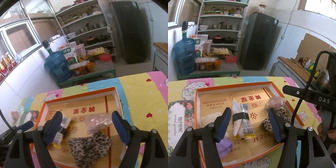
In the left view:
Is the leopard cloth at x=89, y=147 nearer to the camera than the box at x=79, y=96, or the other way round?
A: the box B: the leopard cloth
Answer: B: the leopard cloth
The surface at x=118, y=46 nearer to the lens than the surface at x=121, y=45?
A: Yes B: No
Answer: B: No
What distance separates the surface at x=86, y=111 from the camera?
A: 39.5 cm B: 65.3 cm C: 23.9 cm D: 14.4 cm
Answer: C: 23.9 cm
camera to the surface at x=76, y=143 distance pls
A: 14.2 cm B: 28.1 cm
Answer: A: 14.2 cm
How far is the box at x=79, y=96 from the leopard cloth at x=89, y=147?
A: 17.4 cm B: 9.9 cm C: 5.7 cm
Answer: A: 17.4 cm
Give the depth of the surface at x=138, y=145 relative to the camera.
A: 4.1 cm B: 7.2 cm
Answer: A: 4.1 cm
